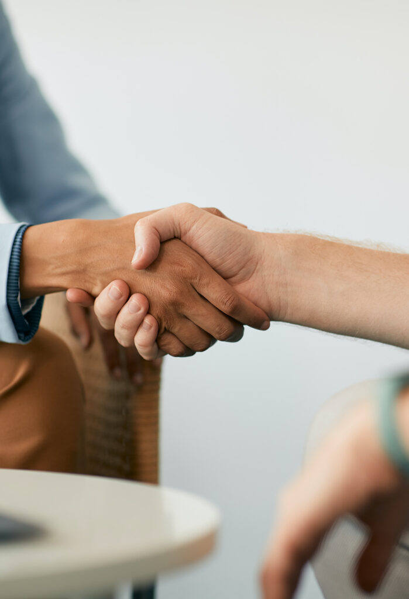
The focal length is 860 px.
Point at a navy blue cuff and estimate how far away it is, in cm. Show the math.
Pixel: (14, 294)
Opposite edges: (20, 227), (26, 342)
Span in the image = √((26 − 20)² + (342 − 227)²) = 115 px
Real span ≈ 9.2 cm
Depth = focal length × real span / span in the image = 860 × 9.2 / 115 = 68.8 cm
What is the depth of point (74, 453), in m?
0.663
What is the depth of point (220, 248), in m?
0.755
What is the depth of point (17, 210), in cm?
101.2
